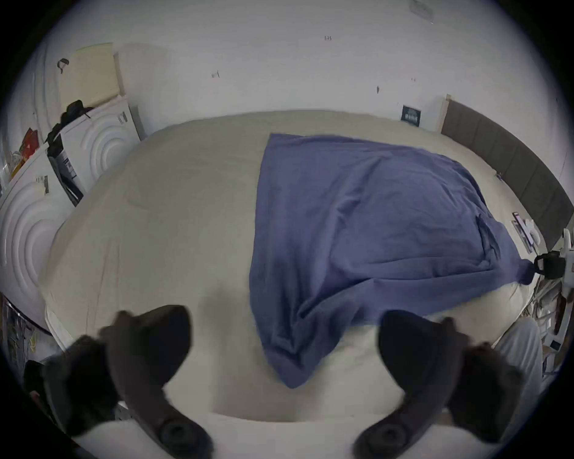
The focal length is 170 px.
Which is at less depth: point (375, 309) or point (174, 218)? point (375, 309)
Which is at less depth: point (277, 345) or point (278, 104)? point (277, 345)
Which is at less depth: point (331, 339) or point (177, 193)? point (331, 339)
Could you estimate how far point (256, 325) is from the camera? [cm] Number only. 14.5
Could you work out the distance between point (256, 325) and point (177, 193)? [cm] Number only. 27.6
